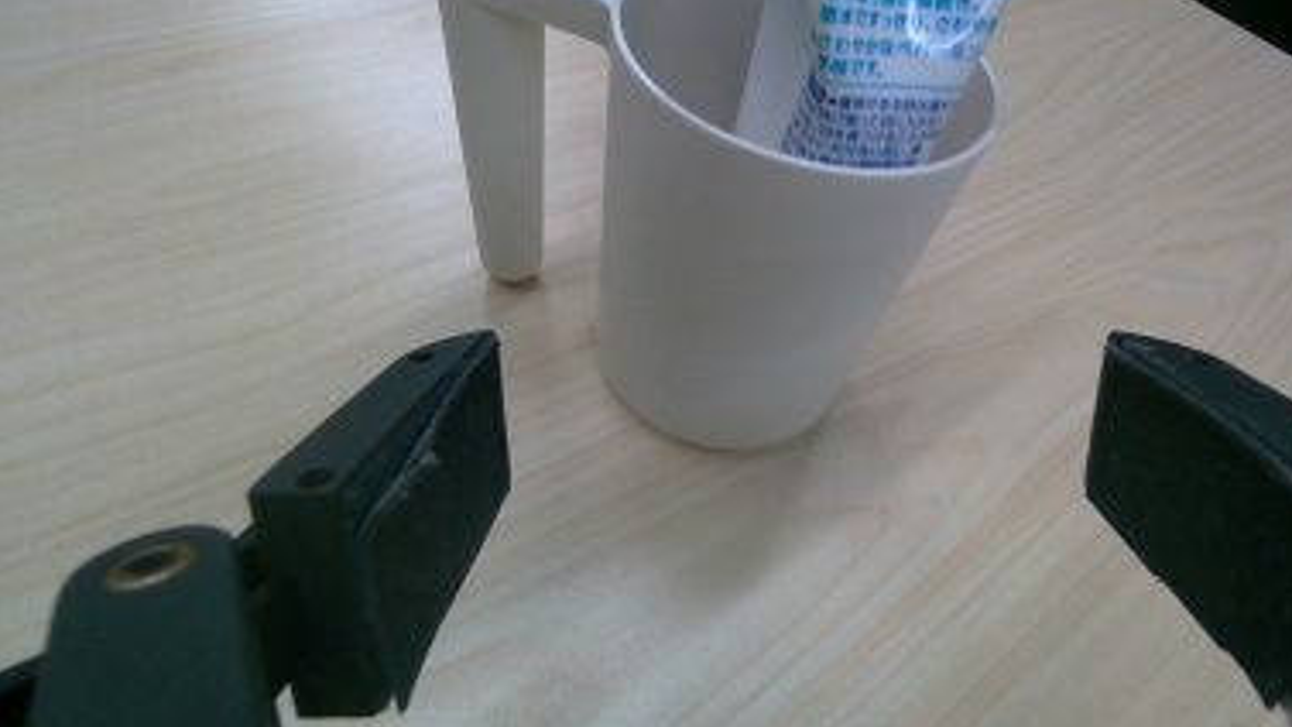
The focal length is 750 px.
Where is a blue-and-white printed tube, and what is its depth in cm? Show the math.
Position in the image: (889, 29)
Edges: (765, 1), (983, 47)
Size in pixels = sqrt((983 - 765)^2 + (47 - 1)^2) = 223 px
Physical size: about 3.5 cm
Distance = focal length * physical size / size in pixels = 750 * 3.5 / 223 = 11.8 cm
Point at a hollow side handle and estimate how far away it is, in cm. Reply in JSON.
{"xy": [498, 101], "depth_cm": 16.4}
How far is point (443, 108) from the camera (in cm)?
26.1
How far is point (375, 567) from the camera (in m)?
0.065
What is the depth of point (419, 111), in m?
0.258
